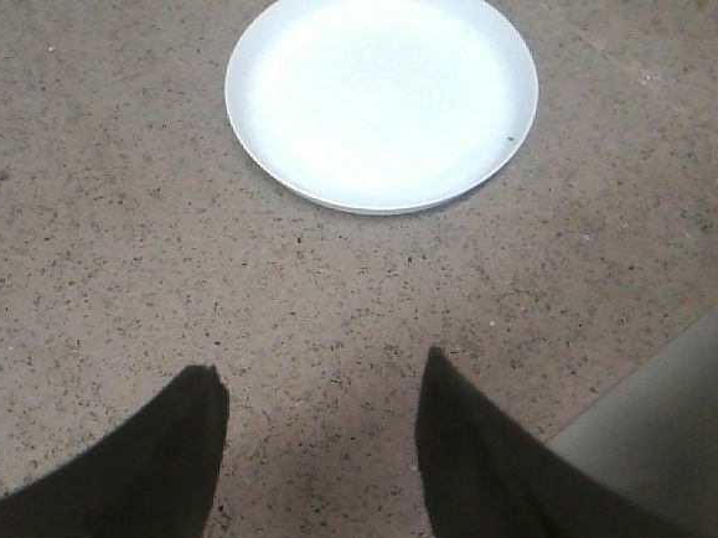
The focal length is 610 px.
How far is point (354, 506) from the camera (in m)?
0.274
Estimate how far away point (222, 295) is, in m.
0.323
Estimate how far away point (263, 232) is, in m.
0.339
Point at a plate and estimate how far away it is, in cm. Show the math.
Position in the image: (380, 105)
Edges: (227, 107), (535, 107)
Size in pixels = 535 − 227 = 308 px
True size ≈ 17.8 cm
Distance from the camera = focal length × true size / size in pixels = 610 × 17.8 / 308 = 35.3 cm
